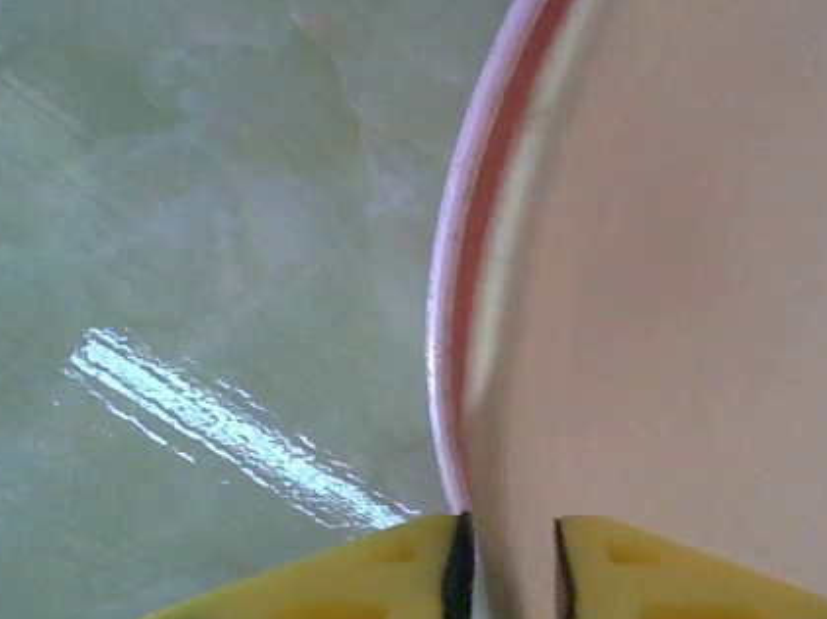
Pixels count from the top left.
The axial distance from the jaws to the round orange-tan plate @ 759,187 is 46 millimetres.
From the hand's current position, the round orange-tan plate @ 759,187 is to the right.
In the wrist camera image, the vertical offset of the round orange-tan plate @ 759,187 from the gripper's pointing line is 23 millimetres up.
